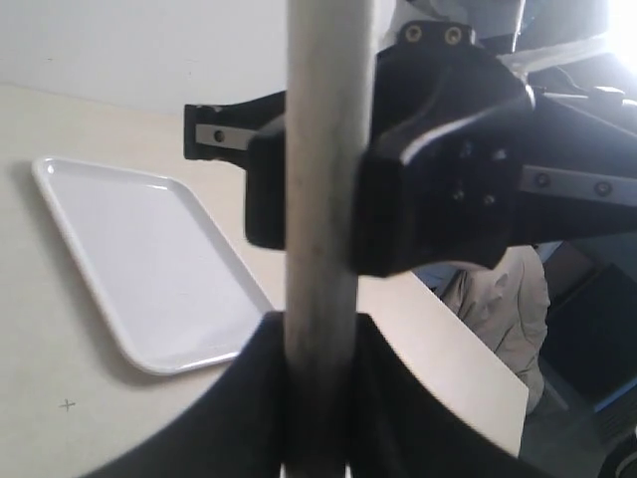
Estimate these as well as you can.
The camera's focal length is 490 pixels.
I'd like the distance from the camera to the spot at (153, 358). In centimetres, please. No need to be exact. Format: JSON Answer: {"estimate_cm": 39}
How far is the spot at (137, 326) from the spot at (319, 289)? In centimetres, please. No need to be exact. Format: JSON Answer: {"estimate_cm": 37}
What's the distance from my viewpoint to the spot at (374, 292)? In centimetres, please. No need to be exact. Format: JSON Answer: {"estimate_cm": 79}
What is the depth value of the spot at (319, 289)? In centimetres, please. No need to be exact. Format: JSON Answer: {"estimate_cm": 8}
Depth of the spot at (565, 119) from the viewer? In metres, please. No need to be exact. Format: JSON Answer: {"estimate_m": 0.15}
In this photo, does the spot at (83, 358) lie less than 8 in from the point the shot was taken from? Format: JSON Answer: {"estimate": false}
